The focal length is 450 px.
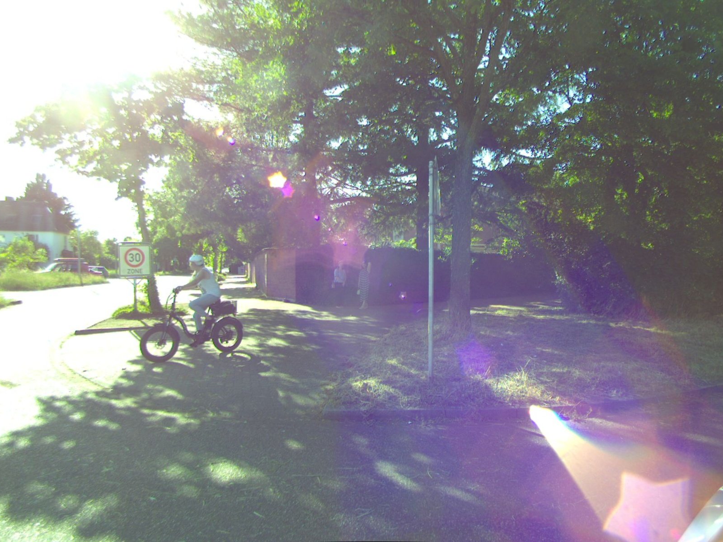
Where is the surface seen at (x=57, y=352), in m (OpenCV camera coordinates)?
(-5.42, 1.41, 8.19)

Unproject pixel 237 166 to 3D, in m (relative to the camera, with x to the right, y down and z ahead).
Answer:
(-3.84, -3.11, 13.93)

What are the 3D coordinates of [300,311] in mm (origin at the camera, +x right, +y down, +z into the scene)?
(-1809, 1167, 13430)

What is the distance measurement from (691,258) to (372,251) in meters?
10.7

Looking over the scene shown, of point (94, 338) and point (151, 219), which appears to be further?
point (151, 219)

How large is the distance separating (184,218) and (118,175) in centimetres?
258

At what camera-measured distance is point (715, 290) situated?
11090 millimetres

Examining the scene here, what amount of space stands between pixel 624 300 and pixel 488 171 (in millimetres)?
5709

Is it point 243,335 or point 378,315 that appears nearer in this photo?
point 243,335

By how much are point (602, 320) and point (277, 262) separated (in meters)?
11.3

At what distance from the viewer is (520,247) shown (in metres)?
23.3

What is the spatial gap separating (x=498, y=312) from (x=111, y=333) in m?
9.80

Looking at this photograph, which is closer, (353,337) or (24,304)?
(353,337)

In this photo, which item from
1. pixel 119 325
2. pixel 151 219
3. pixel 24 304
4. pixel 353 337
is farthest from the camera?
pixel 24 304

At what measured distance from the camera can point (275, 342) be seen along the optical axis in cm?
893

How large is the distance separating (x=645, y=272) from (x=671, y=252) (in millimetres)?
795

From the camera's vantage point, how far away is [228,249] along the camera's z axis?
3064cm

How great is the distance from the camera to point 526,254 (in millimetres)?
22876

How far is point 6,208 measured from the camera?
66003mm

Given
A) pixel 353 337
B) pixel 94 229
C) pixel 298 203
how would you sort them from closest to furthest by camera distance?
pixel 353 337, pixel 298 203, pixel 94 229

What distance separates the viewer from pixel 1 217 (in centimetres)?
6463

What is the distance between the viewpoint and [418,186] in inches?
847

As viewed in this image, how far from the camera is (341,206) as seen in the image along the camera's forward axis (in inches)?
540
